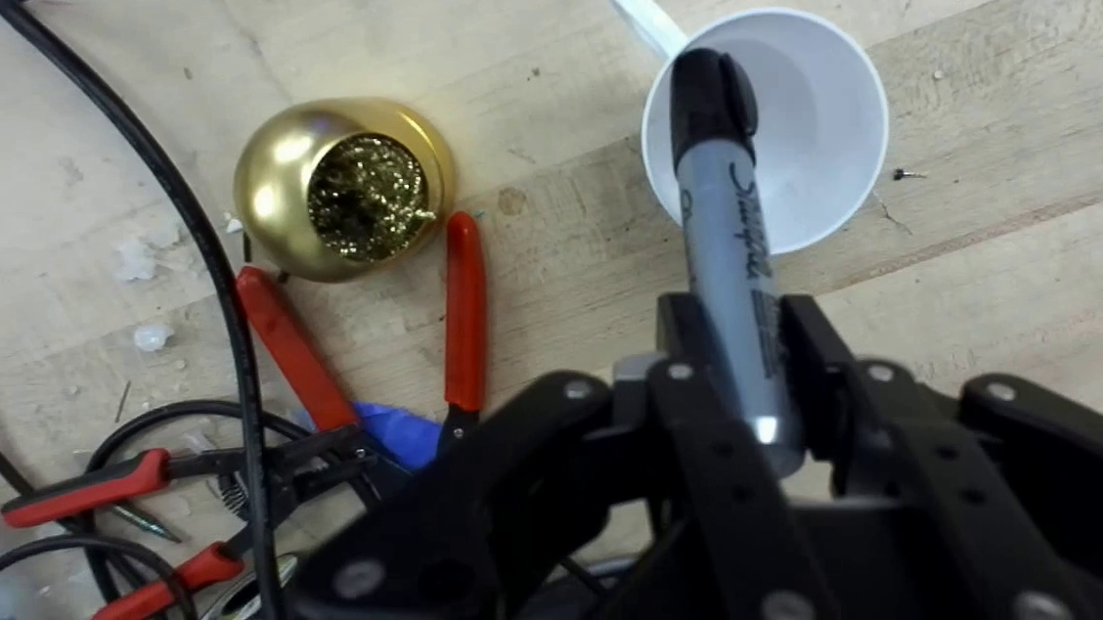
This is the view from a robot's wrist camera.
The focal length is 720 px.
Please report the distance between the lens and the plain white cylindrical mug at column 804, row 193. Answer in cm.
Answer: It's roughly 23.3 cm from the lens.
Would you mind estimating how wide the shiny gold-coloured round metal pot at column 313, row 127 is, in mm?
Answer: Maybe 81 mm.
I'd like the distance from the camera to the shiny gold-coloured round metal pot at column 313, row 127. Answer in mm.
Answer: Approximately 243 mm.
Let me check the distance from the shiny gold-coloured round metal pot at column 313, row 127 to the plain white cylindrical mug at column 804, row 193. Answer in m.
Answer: approx 0.165 m
